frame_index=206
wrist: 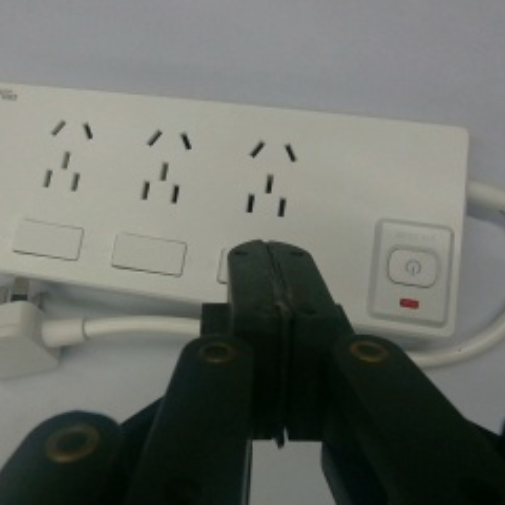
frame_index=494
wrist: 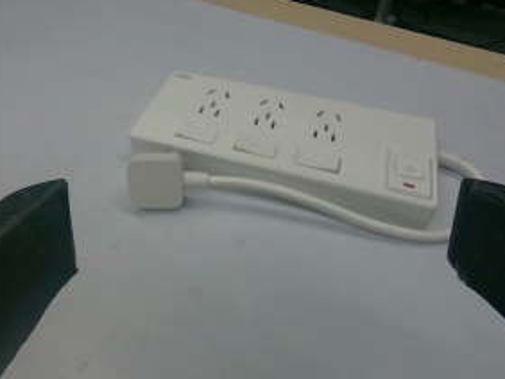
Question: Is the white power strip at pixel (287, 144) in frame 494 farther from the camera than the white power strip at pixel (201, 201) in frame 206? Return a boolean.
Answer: true

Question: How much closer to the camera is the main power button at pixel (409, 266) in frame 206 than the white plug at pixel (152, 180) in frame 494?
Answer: 83 millimetres

